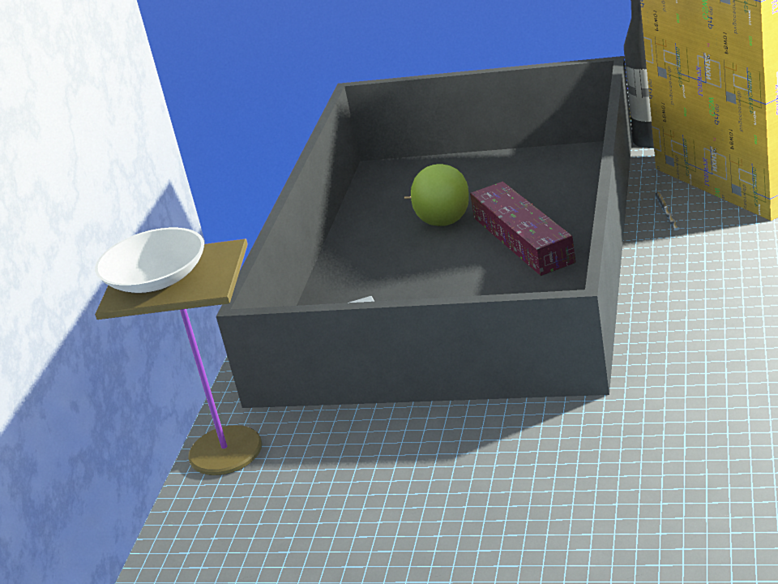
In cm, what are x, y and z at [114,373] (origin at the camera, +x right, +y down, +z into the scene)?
(-38.1, 11.3, 193.3)

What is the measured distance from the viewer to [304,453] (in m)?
1.44

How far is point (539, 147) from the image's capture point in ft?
6.37

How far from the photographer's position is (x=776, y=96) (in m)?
1.59

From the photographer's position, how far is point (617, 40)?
4441 mm

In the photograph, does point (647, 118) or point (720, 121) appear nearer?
point (720, 121)

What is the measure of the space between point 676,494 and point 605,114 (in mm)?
753

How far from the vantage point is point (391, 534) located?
4.275ft

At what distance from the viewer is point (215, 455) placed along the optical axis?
4.747 feet

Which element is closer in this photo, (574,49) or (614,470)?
(614,470)

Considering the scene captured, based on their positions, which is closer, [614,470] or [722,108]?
[614,470]

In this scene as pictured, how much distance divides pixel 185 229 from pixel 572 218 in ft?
1.88

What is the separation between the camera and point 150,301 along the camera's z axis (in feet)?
4.31

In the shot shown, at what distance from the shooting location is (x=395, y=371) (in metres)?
1.46

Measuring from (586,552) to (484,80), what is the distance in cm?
84.9

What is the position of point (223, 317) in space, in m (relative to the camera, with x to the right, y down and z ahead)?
(-0.174, 0.027, 1.465)

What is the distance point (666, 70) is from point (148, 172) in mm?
794

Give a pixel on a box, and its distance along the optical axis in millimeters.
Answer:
[523,228], 1672 millimeters
